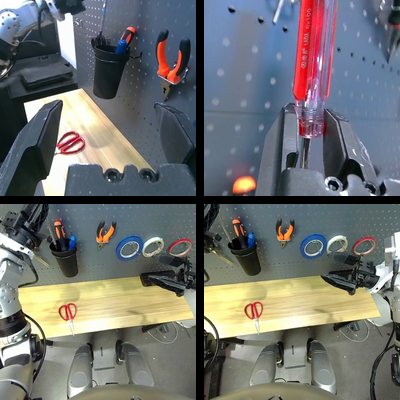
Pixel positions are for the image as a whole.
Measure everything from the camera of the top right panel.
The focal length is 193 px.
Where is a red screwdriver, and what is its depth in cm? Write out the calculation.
Position in the image: (315, 54)
Endpoints: (294, 76), (330, 79)
Apparent size = sqrt((330 - 294)**2 + (79 - 76)**2) = 36 px
True size ~ 3.2 cm
Depth = focal length * true size / apparent size = 193 * 3.2 / 36 = 17.2 cm
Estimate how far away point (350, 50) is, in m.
0.22
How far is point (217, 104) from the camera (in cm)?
15.2
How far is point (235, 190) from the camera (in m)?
0.18
